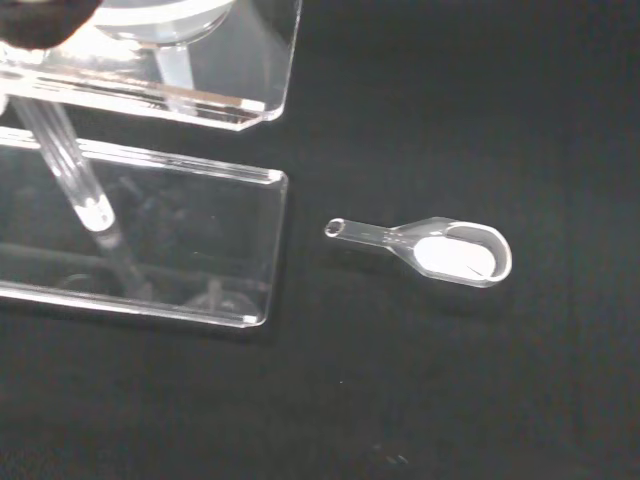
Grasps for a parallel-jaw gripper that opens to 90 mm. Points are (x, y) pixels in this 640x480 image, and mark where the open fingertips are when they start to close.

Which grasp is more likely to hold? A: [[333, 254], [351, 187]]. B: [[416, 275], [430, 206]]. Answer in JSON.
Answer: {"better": "B", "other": "slips"}

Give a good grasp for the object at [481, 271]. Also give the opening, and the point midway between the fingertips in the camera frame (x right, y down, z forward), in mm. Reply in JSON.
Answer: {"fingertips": [[425, 211], [455, 287]], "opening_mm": 49, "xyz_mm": [68, 4, 355]}

